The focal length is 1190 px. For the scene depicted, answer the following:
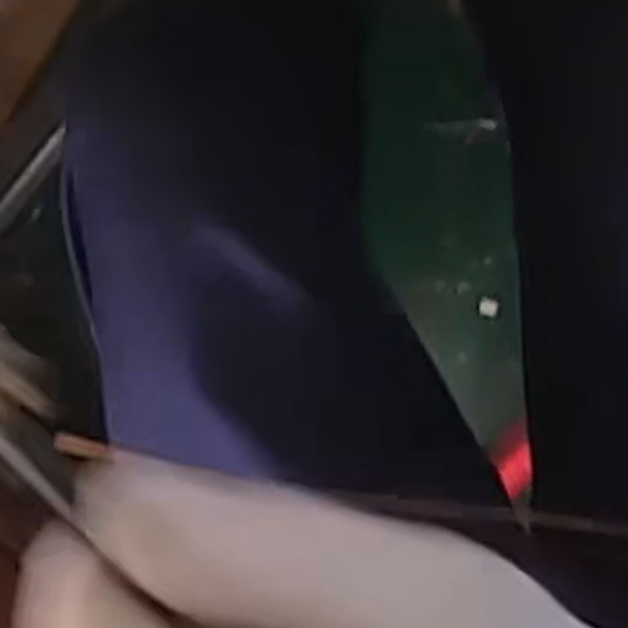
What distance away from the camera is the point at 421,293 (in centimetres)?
109.0

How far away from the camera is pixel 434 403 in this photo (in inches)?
21.52

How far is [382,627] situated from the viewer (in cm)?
22.8

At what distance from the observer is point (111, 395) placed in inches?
20.33

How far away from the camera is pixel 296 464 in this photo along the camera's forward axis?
0.49 m

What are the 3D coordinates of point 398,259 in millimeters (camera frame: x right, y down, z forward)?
(78, -51, 1087)

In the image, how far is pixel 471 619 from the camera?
239 mm

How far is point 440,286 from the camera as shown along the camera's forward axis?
1084mm

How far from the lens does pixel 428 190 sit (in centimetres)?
107.4

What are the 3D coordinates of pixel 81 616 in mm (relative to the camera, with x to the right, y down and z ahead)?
(-41, 54, 225)

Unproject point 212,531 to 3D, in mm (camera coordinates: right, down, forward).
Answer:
(-18, 39, 225)

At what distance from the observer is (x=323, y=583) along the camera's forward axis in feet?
0.74
